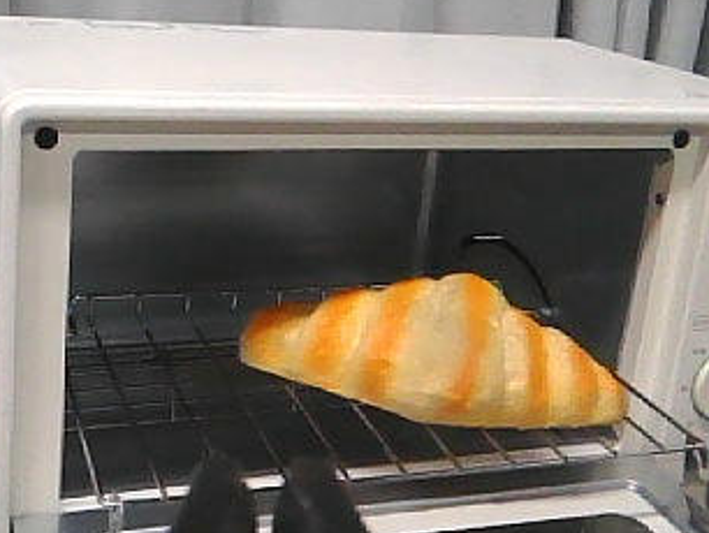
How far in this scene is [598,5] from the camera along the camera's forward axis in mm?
819

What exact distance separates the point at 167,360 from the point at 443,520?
7.50 inches

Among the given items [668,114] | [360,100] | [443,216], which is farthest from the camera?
[443,216]

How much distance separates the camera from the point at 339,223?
65.1cm

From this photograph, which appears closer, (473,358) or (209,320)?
(473,358)

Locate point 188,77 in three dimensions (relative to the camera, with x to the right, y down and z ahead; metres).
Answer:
(-0.062, -0.071, 0.425)

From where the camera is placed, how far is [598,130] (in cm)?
46.5

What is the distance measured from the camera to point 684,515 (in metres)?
0.497

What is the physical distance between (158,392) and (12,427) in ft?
0.540

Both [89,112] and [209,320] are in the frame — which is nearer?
[89,112]

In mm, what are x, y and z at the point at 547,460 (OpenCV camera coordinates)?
(83, 83, 508)

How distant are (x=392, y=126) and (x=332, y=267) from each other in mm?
242

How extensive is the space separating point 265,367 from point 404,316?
62mm

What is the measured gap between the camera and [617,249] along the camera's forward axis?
53.6cm

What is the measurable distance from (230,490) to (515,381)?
354 mm

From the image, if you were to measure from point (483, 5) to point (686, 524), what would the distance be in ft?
1.414

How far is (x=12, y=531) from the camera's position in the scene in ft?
1.377

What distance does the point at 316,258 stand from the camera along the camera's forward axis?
2.140 feet

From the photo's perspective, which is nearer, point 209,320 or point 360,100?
point 360,100

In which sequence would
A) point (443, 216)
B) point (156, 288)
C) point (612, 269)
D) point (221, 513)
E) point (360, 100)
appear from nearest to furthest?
point (221, 513) → point (360, 100) → point (612, 269) → point (156, 288) → point (443, 216)

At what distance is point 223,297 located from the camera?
0.620 meters

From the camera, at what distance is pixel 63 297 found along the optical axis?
0.398 m

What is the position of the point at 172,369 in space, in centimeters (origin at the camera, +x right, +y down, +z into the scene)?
(-9.5, 5.4, 59.3)
